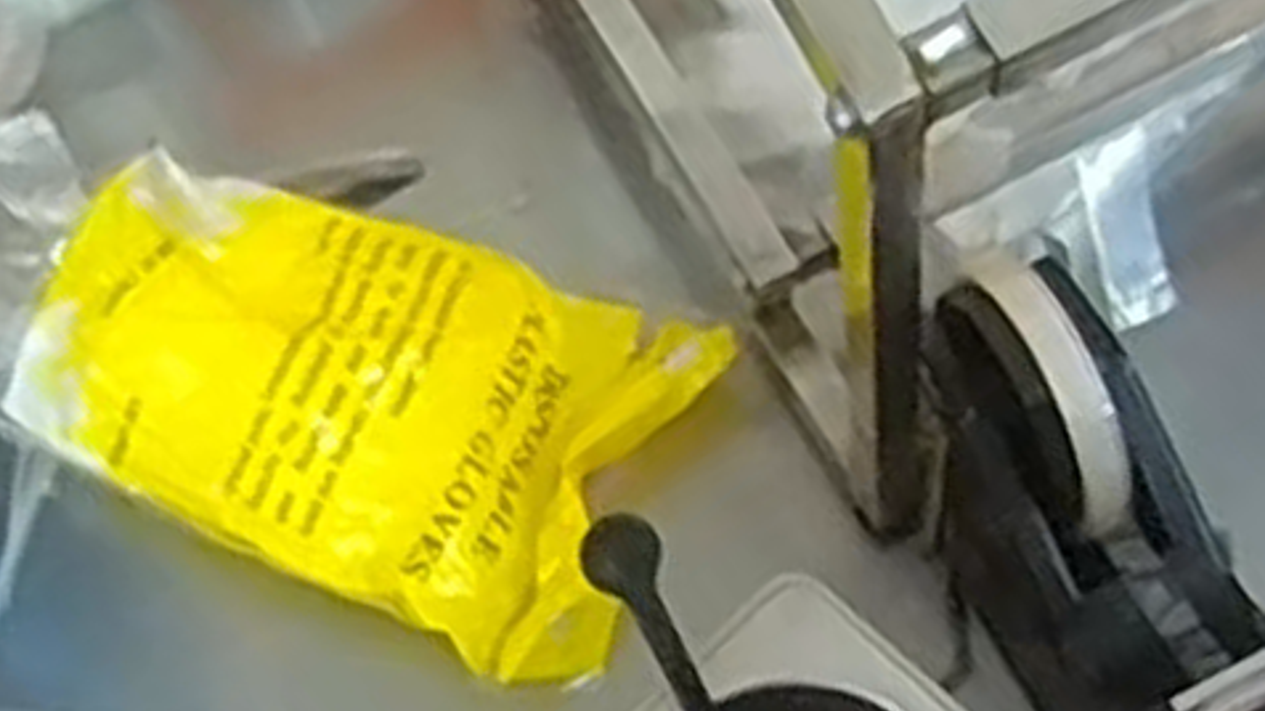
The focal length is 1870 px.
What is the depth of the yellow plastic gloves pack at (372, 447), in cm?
56.9
